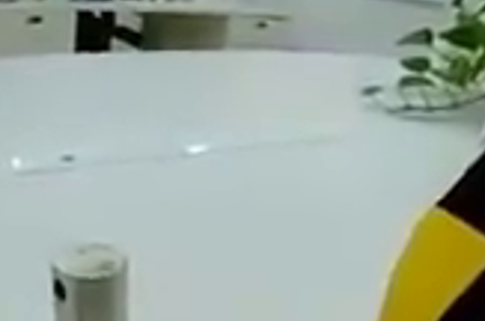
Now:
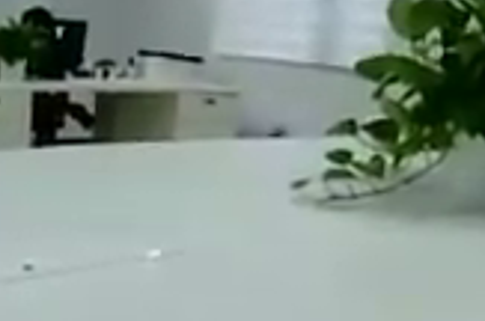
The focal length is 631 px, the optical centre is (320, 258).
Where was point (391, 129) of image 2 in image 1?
[469, 39]
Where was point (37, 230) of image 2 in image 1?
[76, 125]
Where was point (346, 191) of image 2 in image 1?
[422, 102]
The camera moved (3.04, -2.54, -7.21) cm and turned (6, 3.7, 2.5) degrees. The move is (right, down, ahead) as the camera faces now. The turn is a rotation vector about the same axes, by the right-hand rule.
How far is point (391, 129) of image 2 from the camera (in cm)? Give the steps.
In image 1: (469, 39)
Lens distortion: too large to triangulate
Depth by eye ≈ 88.6 cm
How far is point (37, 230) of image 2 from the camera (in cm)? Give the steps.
In image 1: (76, 125)
Lens distortion: too large to triangulate
Depth by eye ≈ 59.5 cm
